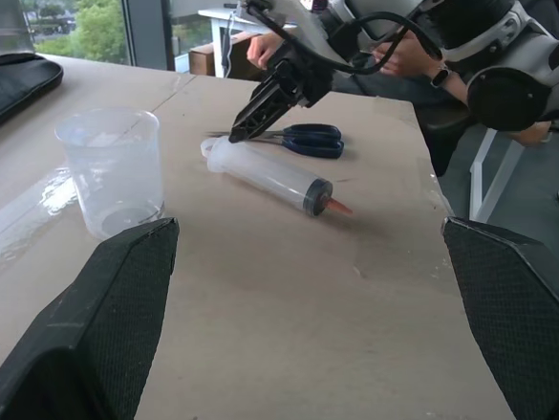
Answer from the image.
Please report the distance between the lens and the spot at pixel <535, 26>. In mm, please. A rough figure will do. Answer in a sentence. Along the camera's viewing axis, the spot at pixel <535, 26> is 308 millimetres out.
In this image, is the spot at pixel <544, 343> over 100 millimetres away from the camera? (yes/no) No
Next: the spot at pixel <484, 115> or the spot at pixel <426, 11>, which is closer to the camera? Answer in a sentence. Weighing the spot at pixel <484, 115> against the spot at pixel <426, 11> for camera distance, the nearer is the spot at pixel <426, 11>.
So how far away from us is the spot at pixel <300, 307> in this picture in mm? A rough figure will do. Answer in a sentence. The distance between the lens and the spot at pixel <300, 307> is 261 millimetres.
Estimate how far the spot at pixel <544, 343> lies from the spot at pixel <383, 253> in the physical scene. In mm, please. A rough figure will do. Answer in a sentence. The actual distance between the spot at pixel <383, 253> and the spot at pixel <544, 343> is close to 256 millimetres.
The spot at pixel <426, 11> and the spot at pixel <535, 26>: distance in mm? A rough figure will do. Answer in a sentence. In the real scene, the spot at pixel <426, 11> and the spot at pixel <535, 26> are separated by 90 millimetres, point to point.
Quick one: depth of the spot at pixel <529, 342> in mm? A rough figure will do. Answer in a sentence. From where the picture was taken, the spot at pixel <529, 342> is about 68 millimetres away.
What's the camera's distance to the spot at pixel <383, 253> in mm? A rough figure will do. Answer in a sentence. The distance from the camera to the spot at pixel <383, 253> comes out to 317 millimetres.
